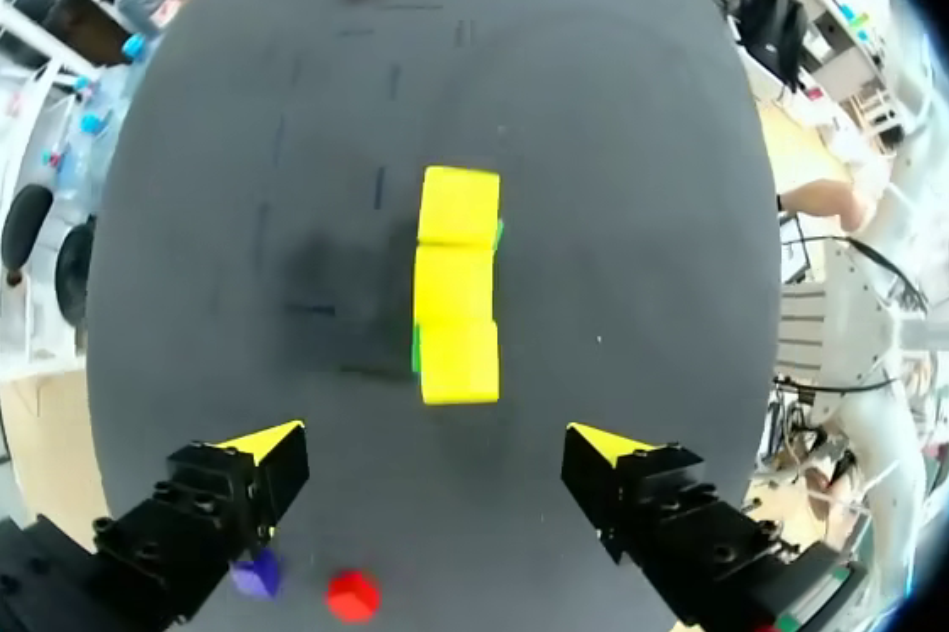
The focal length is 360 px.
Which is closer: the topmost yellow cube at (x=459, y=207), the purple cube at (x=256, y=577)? Looks like the topmost yellow cube.
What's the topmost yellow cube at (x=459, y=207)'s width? Around 3.1 centimetres, I'd say.
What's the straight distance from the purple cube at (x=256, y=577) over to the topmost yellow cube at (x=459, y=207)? Straight line: 30.4 centimetres.
